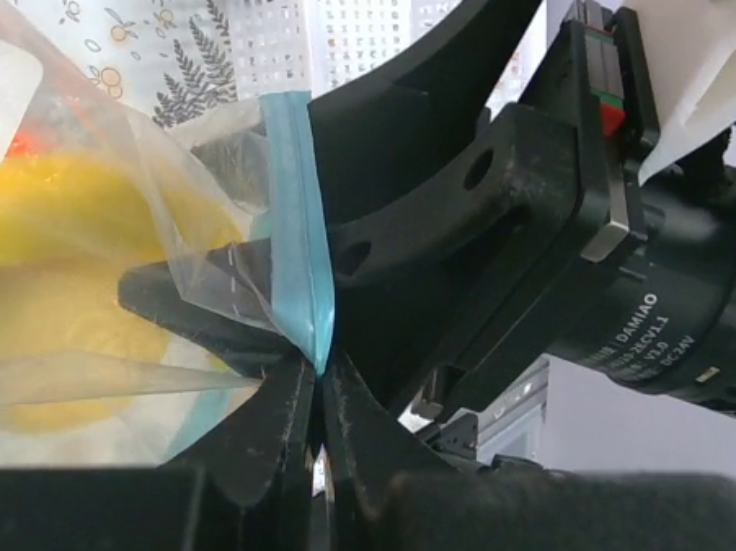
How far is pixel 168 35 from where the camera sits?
0.36 meters

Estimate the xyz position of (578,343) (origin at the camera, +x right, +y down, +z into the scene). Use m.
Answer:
(0.048, 0.016, 0.151)

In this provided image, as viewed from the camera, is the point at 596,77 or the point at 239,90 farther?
the point at 239,90

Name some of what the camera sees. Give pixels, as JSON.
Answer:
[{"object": "light blue zipper", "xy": [299, 232]}]

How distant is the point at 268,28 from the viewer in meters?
0.34

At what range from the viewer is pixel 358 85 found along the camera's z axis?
0.18 metres

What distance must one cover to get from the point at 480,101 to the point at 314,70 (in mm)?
153

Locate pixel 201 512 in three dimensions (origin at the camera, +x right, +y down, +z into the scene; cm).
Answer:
(-0.9, 1.2, 3.2)

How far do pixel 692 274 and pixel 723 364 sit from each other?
2.4cm

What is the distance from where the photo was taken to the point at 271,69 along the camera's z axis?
343 millimetres

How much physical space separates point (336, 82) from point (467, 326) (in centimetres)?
37.6

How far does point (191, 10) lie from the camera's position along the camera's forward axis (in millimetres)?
369

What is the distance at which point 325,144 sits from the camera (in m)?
0.19

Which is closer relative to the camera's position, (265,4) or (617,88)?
(617,88)

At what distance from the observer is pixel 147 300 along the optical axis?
0.509 feet

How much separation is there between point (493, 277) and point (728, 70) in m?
0.05

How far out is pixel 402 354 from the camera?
14.5cm

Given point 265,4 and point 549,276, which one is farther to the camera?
point 265,4
